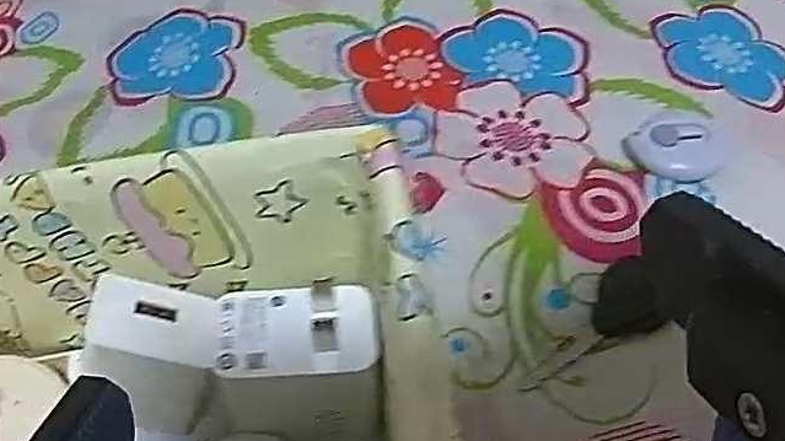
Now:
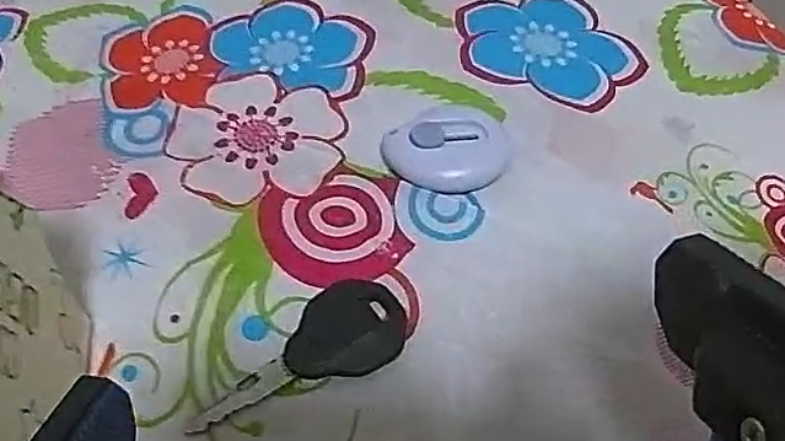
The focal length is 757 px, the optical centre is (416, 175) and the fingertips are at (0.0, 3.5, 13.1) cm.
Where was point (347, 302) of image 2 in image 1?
[632, 274]
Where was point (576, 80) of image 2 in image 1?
[757, 85]
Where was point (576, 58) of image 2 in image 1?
[753, 65]
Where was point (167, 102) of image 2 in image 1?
[423, 107]
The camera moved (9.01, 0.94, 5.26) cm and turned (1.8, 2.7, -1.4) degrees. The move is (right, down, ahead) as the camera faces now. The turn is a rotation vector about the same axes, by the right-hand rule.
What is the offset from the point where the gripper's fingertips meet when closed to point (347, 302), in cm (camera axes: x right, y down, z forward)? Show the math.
Match in image 1: (632, 274)
Lens distortion: small
With the camera's turn undone = (632, 274) rotated by (-1.8, -2.7, 1.4) degrees = (592, 302)
Disparity in x = 592 - 347 = 245 px
Pixels from centre = 592 - 416 = 176 px
Depth = (focal length * move right - pixels from centre * move ahead) / disparity = (757 * 9.01 - 176 * 5.26) / 245 = (6820.57 - 925.76) / 245 = 5894.81 / 245 = 24.1 cm
Right of the camera = (x - centre x) * depth / focal length = (347 - 416) * 24.1 / 757 = -2.2 cm
Down from the camera = (y - centre y) * depth / focal length = (302 - 175) * 24.1 / 757 = 4.0 cm
From the fingertips = (right, down, depth) - fingertips = (-2.2, 4.0, 24.1) - (0.0, 3.5, 13.1) = (-2.2, 0.5, 11.0) cm
Is that point where the fingertips would close? no
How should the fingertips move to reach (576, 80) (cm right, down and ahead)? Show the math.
Match in image 1: (757, 85)
Lens distortion: too large to triangulate
Estimated depth: about 31.3 cm
Right of the camera: about 6.8 cm
Down from the camera: about -4.0 cm
From the fingertips = (right, down, depth) - fingertips = (6.8, -4.0, 31.3) - (0.0, 3.5, 13.1) = (6.8, -7.5, 18.2) cm
Is that point where the fingertips would close? no
